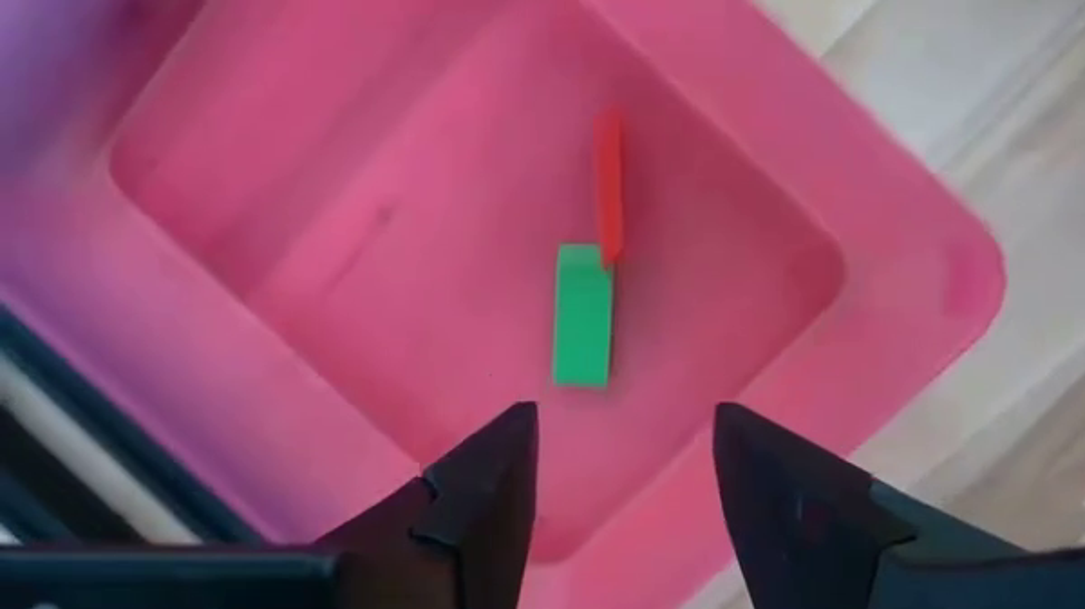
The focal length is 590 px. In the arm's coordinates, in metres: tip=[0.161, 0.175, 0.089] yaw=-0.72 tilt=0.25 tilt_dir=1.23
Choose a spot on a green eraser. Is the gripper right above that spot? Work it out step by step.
Green eraser: pixel (579, 315)
Going straight down, the gripper lands at: (640, 349)
Error right in the picture ≈ -0.022 m
Error up in the picture ≈ 0.013 m
Picture right, in the arm's axes = (cos(yaw), sin(yaw)) = (cos(-0.72), sin(-0.72)) = (0.752, -0.659)
Picture up, in the arm's axes = (-sin(yaw), cos(yaw)) = (0.659, 0.752)
Move = error right × picture right + error up × picture up = -0.022 × (0.752, -0.659) + 0.013 × (0.659, 0.752) = (-0.008, 0.024) m
Goal = tip + move = (0.161, 0.175) + (-0.008, 0.024) = (0.153, 0.199) m
Distance to move = √((-0.008)² + 0.024²) = 0.025 m
Lined up (within 0.02 m)? 0.025 ≥ 0.02, so no
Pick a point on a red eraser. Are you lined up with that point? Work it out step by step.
Red eraser: pixel (608, 185)
Going straight down, the gripper lands at: (640, 349)
Error right in the picture ≈ -0.010 m
Error up in the picture ≈ 0.055 m
Picture right, in the arm's axes = (cos(yaw), sin(yaw)) = (cos(-0.72), sin(-0.72)) = (0.752, -0.659)
Picture up, in the arm's axes = (-sin(yaw), cos(yaw)) = (0.659, 0.752)
Move = error right × picture right + error up × picture up = -0.010 × (0.752, -0.659) + 0.055 × (0.659, 0.752) = (0.029, 0.048) m
Goal = tip + move = (0.161, 0.175) + (0.029, 0.048) = (0.190, 0.223) m
Distance to move = √(0.029² + 0.048²) = 0.056 m
Lined up (within 0.02 m)? 0.056 ≥ 0.02, so no
